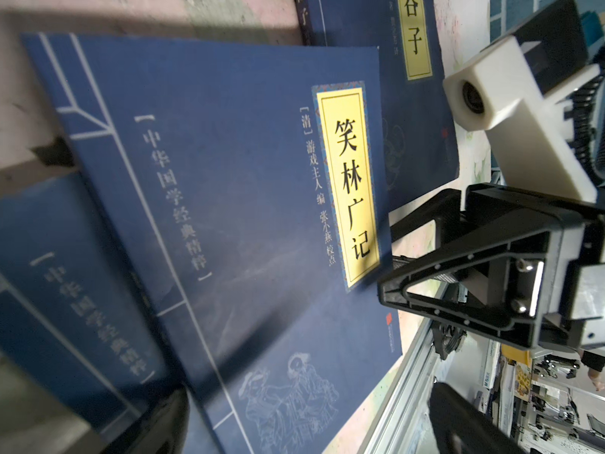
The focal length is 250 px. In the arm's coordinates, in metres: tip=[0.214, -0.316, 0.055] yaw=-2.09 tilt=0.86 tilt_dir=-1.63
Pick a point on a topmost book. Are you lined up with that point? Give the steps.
Topmost book: pixel (394, 25)
Where the gripper would land if lowered vertically: (270, 362)
Gap right in the picture ≈ 0.100 m
Gap up in the picture ≈ 0.169 m
Picture right, in the arm's axes = (cos(yaw), sin(yaw)) = (cos(-2.09), sin(-2.09)) = (-0.496, -0.868)
Picture up, in the arm's axes = (-sin(yaw), cos(yaw)) = (0.868, -0.496)
Move = gap right · picture right + gap up · picture up = 0.100 · (-0.496, -0.868) + 0.169 · (0.868, -0.496) = (0.097, -0.171) m
Goal = tip + move = (0.214, -0.316) + (0.097, -0.171) = (0.311, -0.487) m
Length of the move = √(0.097² + (-0.171)²) = 0.197 m
Lined up (within 0.02 m)? 0.197 ≥ 0.02, so no
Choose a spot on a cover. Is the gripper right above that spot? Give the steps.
Cover: pixel (228, 145)
Where the gripper would land if lowered vertically: (270, 362)
Gap right in the picture ≈ -0.017 m
Gap up in the picture ≈ 0.082 m
Picture right, in the arm's axes = (cos(yaw), sin(yaw)) = (cos(-2.09), sin(-2.09)) = (-0.496, -0.868)
Picture up, in the arm's axes = (-sin(yaw), cos(yaw)) = (0.868, -0.496)
Move = gap right · picture right + gap up · picture up = -0.017 · (-0.496, -0.868) + 0.082 · (0.868, -0.496) = (0.080, -0.026) m
Goal = tip + move = (0.214, -0.316) + (0.080, -0.026) = (0.294, -0.342) m
Length of the move = √(0.080² + (-0.026)²) = 0.084 m
Lined up (within 0.02 m)? 0.084 ≥ 0.02, so no
